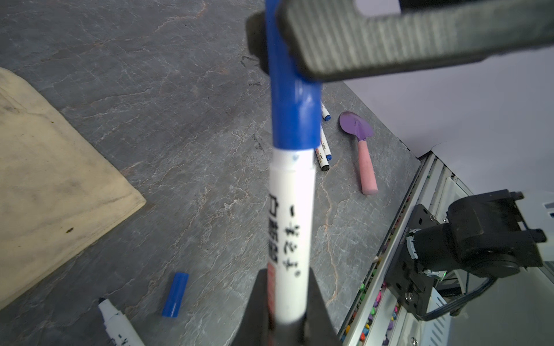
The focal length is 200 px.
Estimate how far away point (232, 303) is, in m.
0.206
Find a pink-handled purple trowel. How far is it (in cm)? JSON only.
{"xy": [355, 125], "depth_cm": 41.1}
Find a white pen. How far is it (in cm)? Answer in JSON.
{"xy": [120, 330], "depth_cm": 15.7}
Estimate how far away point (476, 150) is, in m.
0.479
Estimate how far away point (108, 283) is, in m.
0.176
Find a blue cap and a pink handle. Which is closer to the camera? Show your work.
Blue cap: at (174, 300), depth ≈ 17.9 cm
Pink handle: at (366, 167), depth ≈ 35.6 cm
Depths: 17.9 < 35.6
Answer: blue cap
